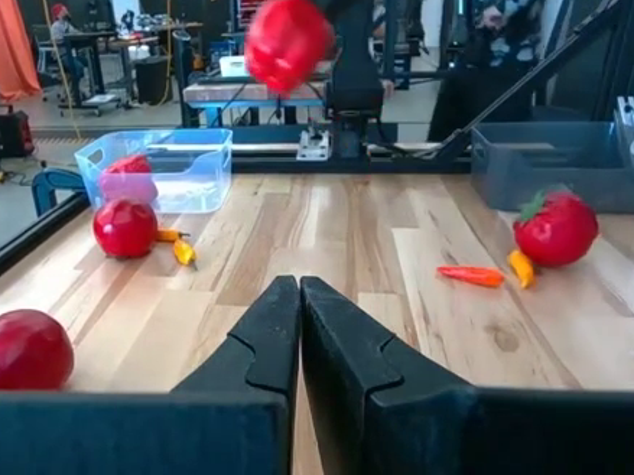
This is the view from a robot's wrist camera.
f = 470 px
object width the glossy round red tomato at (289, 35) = 7.4 cm
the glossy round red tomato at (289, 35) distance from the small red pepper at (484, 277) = 28.4 cm
